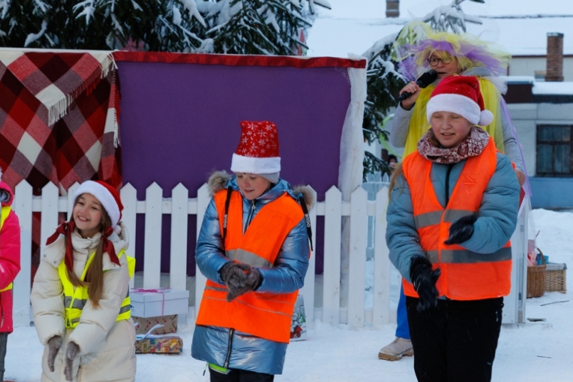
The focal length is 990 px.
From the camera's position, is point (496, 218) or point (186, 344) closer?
point (496, 218)

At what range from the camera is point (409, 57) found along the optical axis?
5470 millimetres

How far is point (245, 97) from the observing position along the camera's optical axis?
691 cm

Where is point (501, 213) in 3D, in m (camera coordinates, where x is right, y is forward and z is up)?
(0.86, 4.01, -0.09)

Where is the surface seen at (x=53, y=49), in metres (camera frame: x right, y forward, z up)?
(-1.74, 7.32, 1.06)

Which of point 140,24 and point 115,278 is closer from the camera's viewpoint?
point 115,278

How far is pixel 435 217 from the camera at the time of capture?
4.14 meters

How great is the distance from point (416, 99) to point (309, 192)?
105 cm

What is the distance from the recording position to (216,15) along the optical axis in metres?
8.95

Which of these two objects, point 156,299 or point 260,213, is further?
point 156,299

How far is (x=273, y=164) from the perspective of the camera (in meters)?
4.39

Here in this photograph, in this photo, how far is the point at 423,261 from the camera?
401 centimetres

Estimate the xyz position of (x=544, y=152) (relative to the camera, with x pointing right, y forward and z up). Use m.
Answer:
(6.77, 26.28, 1.00)

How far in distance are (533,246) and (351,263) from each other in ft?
7.93

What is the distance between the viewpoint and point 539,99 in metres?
25.9

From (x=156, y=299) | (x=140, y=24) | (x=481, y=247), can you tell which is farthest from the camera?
(x=140, y=24)

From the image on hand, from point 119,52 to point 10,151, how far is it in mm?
1016

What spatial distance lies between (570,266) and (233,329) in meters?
7.30

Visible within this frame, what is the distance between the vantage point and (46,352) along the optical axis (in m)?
4.32

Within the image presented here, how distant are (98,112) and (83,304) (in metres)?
2.87

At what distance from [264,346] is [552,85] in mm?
23979

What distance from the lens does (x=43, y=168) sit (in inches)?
268

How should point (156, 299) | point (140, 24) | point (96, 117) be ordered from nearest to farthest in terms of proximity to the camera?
1. point (156, 299)
2. point (96, 117)
3. point (140, 24)
